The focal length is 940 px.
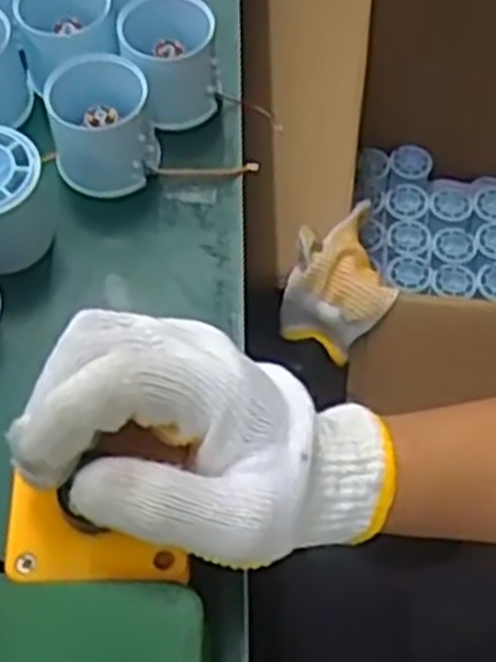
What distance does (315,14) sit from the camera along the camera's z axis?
1070mm

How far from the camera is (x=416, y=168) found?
1.303 meters

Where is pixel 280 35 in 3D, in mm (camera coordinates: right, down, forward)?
(38, -337, 1087)

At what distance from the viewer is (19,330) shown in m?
0.486

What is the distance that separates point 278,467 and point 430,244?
93.2 cm

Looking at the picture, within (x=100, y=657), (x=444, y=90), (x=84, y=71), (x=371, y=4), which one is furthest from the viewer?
(x=444, y=90)

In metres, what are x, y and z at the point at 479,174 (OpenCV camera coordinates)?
(0.338, -0.228, 1.371)

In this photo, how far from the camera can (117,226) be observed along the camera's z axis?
501 mm

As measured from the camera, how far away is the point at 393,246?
4.061ft

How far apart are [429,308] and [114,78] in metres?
0.401

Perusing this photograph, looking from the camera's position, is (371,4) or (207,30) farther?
(371,4)

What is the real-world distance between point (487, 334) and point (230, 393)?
52.1cm

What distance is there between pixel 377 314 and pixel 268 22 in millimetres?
450

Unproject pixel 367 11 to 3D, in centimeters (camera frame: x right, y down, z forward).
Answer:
(13.5, -35.7, 106.1)

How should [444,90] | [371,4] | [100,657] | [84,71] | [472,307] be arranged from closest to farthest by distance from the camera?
[100,657]
[84,71]
[472,307]
[371,4]
[444,90]

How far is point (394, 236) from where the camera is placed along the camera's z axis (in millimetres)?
1243

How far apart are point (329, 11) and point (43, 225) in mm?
682

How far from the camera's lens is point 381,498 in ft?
1.269

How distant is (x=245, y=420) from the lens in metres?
0.339

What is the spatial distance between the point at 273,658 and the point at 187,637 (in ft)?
0.943

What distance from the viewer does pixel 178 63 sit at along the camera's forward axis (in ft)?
1.637
